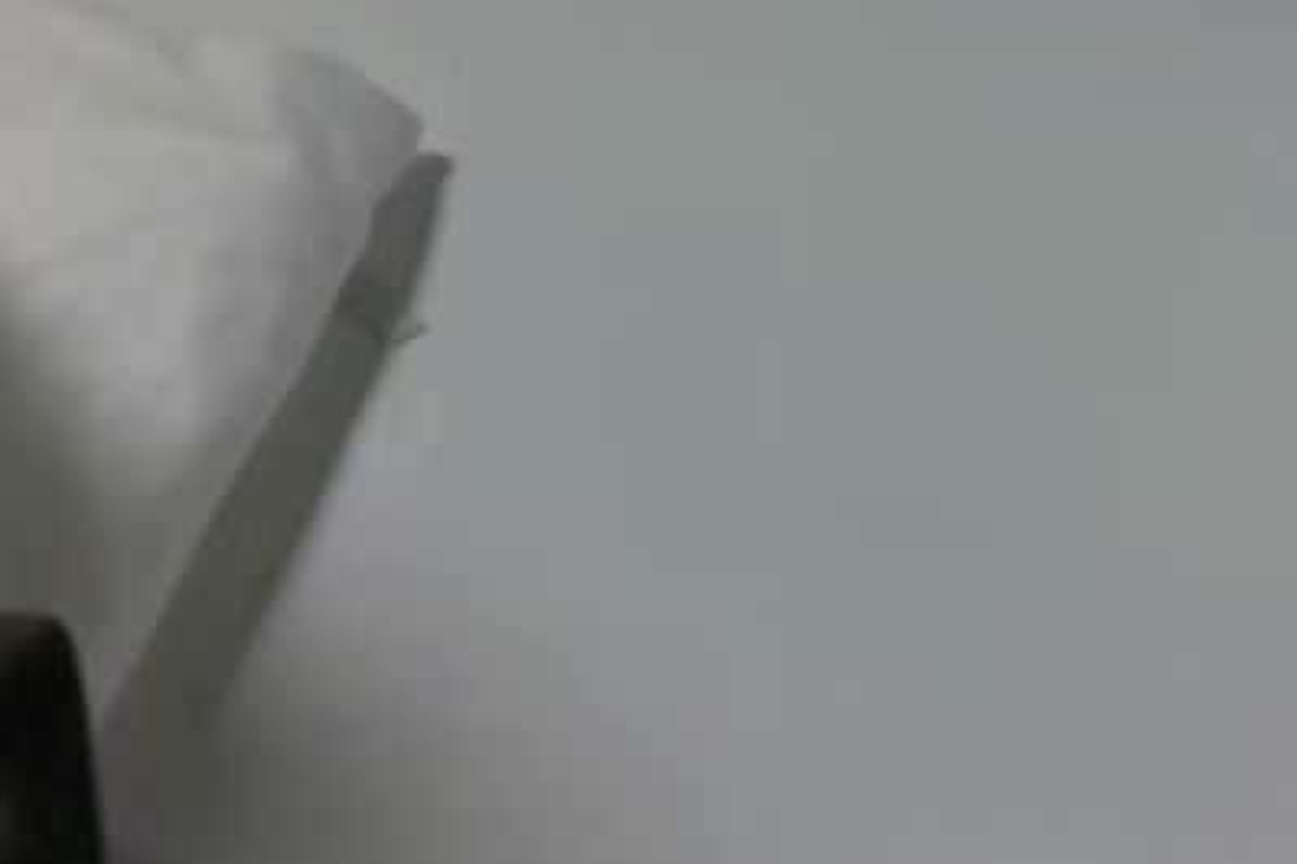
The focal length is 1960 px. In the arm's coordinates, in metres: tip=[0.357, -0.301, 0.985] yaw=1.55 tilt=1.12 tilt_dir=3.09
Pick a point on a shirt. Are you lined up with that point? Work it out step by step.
Shirt: pixel (4, 239)
Where the gripper would land if it went straight down: below the picture
Offset right in the picture ≈ -0.156 m
Offset up in the picture ≈ 0.229 m
Picture right, in the arm's axes = (cos(yaw), sin(yaw)) = (cos(1.55), sin(1.55)) = (0.021, 1.000)
Picture up, in the arm's axes = (-sin(yaw), cos(yaw)) = (-1.000, 0.021)
Move = offset right · picture right + offset up · picture up = -0.156 · (0.021, 1.000) + 0.229 · (-1.000, 0.021) = (-0.232, -0.151) m
New position = tip + move = (0.357, -0.301) + (-0.232, -0.151) = (0.125, -0.452) m
Length of the move = √((-0.232)² + (-0.151)²) = 0.277 m
Lined up (within 0.02 m)? 0.277 ≥ 0.02, so no
